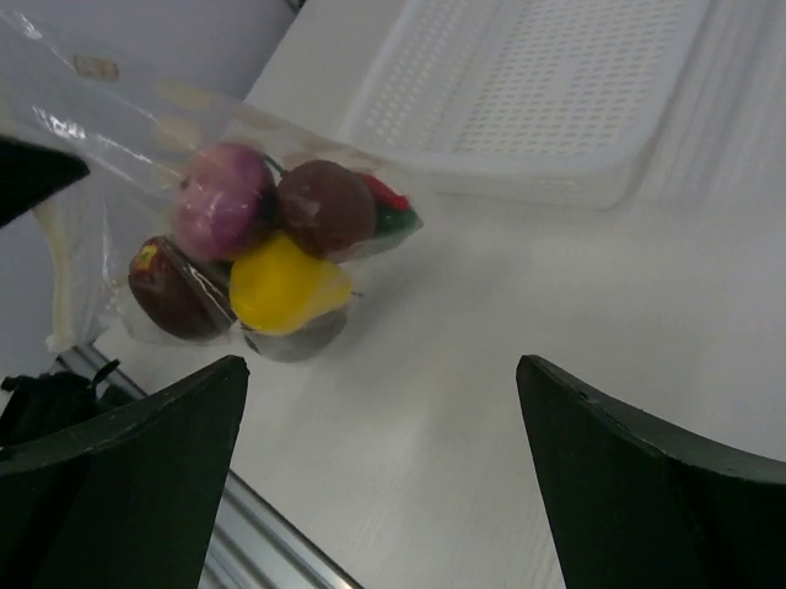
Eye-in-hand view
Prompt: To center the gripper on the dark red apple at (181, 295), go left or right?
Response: left

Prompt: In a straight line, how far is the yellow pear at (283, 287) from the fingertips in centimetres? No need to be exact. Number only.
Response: 16

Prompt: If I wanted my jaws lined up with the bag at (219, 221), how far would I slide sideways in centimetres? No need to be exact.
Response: left: 10

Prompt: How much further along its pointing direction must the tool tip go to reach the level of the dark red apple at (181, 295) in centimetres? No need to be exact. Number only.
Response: 11

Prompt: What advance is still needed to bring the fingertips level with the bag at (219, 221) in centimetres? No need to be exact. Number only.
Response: 13

